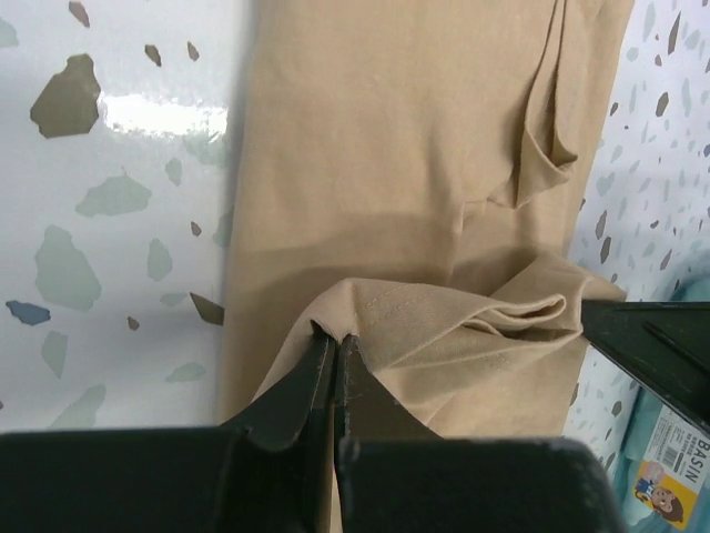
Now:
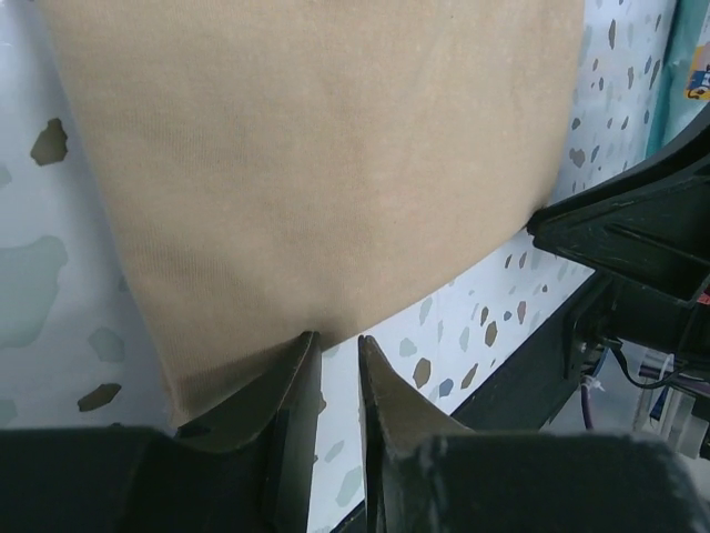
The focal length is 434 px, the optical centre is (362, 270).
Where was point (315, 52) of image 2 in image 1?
out of view
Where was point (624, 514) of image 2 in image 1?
on the gripper
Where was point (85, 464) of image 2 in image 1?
on the gripper
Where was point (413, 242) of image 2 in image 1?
out of view
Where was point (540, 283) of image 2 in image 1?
out of view
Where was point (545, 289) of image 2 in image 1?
out of view
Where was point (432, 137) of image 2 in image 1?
out of view
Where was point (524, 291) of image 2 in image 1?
out of view
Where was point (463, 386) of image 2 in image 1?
out of view
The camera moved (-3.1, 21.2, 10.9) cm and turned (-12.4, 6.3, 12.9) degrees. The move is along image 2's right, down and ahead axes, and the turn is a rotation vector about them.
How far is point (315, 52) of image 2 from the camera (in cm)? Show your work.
Same point in image 1: out of view, so can't triangulate
Estimated depth: about 12.0 cm
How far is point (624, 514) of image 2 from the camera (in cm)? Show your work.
Same point in image 1: it moves with the camera, so can't triangulate
Estimated depth: about 3.0 cm
